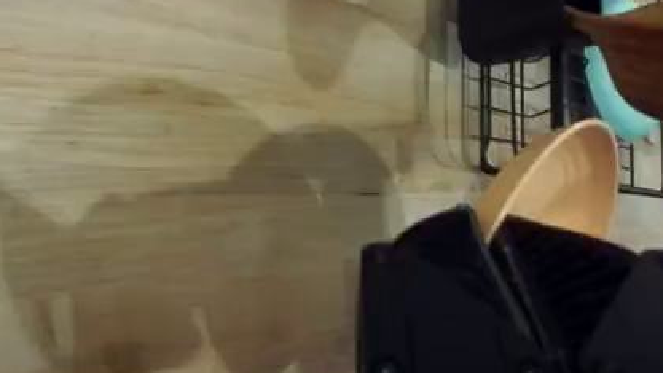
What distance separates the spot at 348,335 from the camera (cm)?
The spot at 348,335 sits about 40.5 cm away.
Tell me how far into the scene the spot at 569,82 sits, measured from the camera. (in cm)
That's 65.4 cm.
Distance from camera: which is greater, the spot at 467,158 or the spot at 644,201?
The spot at 644,201 is more distant.
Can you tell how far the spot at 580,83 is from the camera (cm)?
Roughly 66.3 cm.
